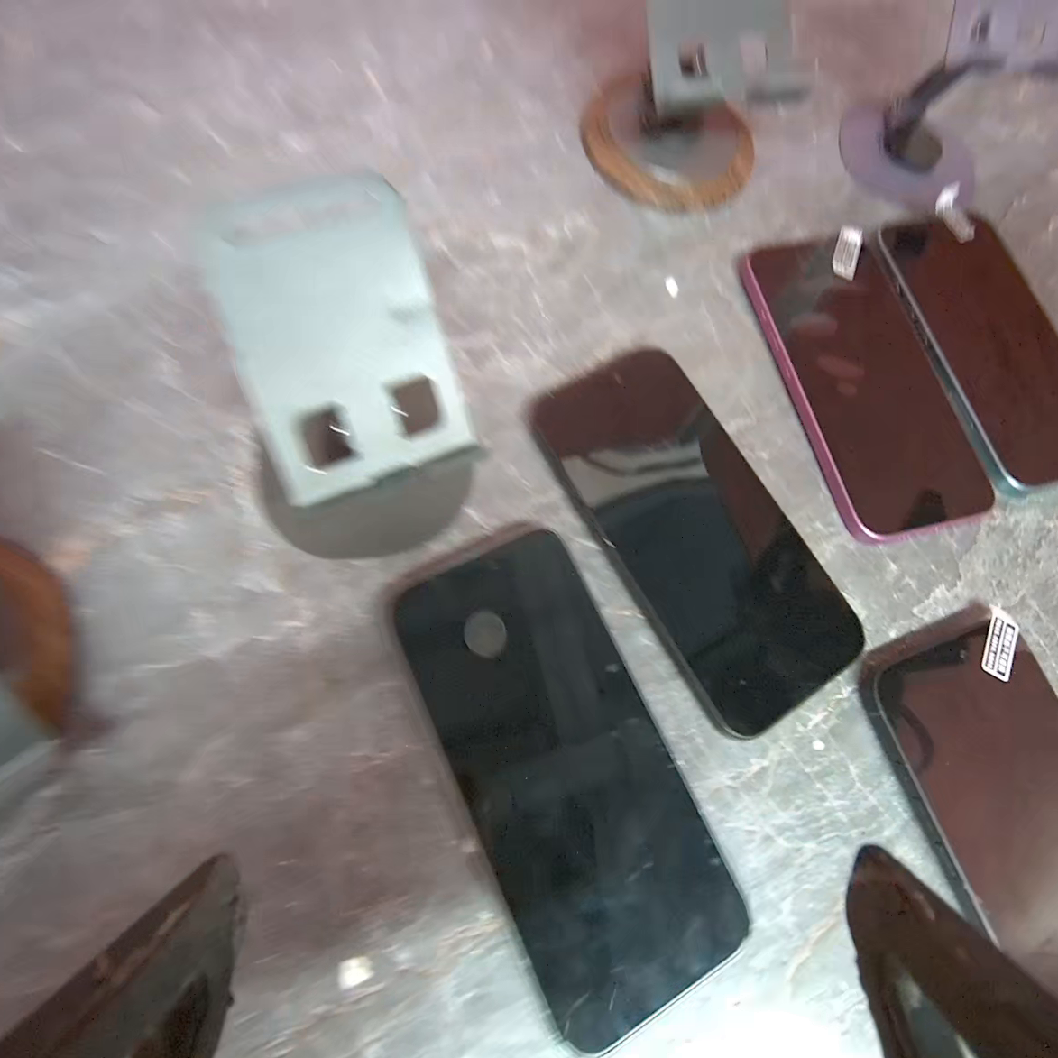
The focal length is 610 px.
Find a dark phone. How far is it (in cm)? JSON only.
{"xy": [566, 797], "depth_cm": 20.2}
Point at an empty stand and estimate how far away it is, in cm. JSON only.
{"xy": [341, 345], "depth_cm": 17.9}
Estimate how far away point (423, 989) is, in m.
0.18
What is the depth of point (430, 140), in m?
0.31
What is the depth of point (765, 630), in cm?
23.0
